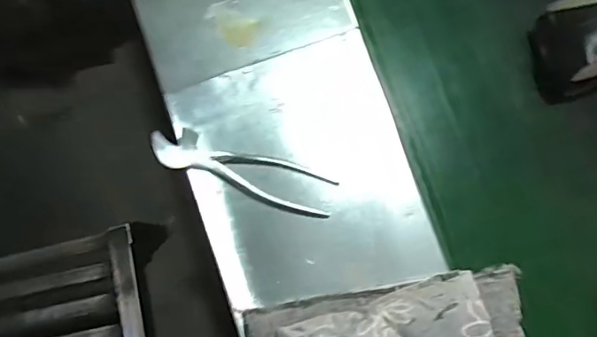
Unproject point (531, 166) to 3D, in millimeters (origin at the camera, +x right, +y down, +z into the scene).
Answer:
(263, -3, 595)

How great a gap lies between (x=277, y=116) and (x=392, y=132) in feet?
0.41

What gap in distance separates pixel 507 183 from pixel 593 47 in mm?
164

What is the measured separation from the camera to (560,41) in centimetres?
55.9

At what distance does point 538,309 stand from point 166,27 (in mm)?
500

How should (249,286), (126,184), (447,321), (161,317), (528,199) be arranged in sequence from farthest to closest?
(126,184) > (161,317) > (528,199) > (249,286) > (447,321)

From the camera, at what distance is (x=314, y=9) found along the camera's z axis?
58.5 cm

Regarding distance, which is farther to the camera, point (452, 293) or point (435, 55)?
point (435, 55)

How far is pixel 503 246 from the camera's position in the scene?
1.886 ft

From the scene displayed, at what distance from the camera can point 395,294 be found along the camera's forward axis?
0.49m

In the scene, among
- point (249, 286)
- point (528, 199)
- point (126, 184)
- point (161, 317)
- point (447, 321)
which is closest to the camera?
point (447, 321)

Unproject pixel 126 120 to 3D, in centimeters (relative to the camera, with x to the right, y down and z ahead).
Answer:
(-48.8, -13.7, 149.0)

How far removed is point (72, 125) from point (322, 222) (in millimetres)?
1294

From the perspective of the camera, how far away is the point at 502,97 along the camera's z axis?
0.60 m

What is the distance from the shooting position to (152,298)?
1.22 m

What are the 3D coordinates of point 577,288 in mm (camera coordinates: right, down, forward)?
(300, 129, 564)

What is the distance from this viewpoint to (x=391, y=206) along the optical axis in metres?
0.55

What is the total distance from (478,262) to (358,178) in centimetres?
15.8

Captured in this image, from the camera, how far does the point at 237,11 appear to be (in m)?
0.59

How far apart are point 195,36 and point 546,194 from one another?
42.9cm

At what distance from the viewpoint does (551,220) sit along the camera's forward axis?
585mm

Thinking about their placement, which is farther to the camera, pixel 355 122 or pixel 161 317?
pixel 161 317

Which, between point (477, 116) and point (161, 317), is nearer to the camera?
point (477, 116)
